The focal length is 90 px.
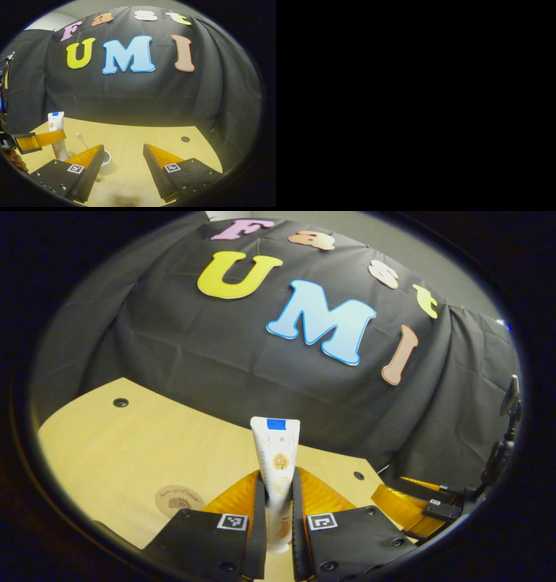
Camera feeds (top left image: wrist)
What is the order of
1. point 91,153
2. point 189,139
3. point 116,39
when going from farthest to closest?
point 116,39
point 189,139
point 91,153

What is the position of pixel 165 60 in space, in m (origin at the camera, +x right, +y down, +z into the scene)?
(0.178, -0.290, 0.487)

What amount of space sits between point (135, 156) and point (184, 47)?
29.27 inches

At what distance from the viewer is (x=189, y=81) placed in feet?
1.683

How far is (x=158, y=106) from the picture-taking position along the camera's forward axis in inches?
23.06

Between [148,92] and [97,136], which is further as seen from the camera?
[148,92]

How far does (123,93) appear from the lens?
59.2 cm

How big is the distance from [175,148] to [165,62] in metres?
0.532

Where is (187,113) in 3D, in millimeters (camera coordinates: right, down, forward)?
(356, 77, 584)

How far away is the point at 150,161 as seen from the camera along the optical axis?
0.102 metres

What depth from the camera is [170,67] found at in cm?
49.6

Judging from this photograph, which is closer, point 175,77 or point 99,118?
point 175,77

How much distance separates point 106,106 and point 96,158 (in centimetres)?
57.4

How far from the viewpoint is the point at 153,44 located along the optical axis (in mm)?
470

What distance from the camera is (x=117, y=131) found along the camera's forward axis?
0.513 metres

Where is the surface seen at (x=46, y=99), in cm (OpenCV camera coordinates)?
(-100.3, -6.2, 64.6)

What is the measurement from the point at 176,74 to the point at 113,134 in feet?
1.798

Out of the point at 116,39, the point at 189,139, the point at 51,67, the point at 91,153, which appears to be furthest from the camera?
the point at 51,67

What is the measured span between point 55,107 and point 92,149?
981 millimetres

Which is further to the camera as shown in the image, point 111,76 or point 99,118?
point 99,118

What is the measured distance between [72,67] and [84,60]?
14.7 centimetres

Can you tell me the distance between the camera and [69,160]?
6.7 centimetres

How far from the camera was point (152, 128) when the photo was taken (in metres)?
0.566
